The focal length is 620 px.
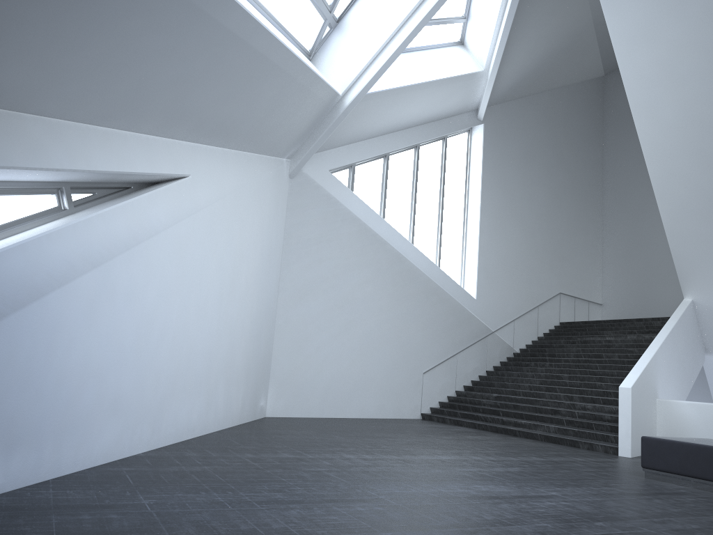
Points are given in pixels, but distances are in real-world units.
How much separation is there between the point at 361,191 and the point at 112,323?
452 inches

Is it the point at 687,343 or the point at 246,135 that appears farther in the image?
the point at 687,343

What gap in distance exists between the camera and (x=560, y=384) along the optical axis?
16285 mm

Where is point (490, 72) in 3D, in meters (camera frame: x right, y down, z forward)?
(3.72, -5.40, 17.13)

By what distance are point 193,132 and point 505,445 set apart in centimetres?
792

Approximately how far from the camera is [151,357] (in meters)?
7.41

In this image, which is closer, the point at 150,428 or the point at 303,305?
the point at 150,428

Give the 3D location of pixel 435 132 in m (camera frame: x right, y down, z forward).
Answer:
(2.39, -4.10, 18.67)

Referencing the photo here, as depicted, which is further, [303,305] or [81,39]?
[303,305]

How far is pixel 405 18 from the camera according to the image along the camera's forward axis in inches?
477

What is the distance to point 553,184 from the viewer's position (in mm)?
23302

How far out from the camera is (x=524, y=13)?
15640mm

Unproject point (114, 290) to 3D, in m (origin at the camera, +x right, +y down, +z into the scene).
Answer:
(-2.50, 0.23, 6.38)

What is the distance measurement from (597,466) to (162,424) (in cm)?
649

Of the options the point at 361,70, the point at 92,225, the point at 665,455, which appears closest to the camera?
the point at 92,225

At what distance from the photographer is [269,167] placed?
1275cm

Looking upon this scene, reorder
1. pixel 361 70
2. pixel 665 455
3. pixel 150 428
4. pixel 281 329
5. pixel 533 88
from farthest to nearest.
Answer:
pixel 533 88
pixel 281 329
pixel 361 70
pixel 665 455
pixel 150 428

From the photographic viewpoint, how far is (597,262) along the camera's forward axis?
25.3 metres

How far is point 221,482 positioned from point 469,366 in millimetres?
13979

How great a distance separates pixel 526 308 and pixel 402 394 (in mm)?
6846

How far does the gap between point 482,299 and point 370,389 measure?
5.57 m

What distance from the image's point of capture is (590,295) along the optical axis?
24.7 m

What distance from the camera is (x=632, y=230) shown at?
24.5m
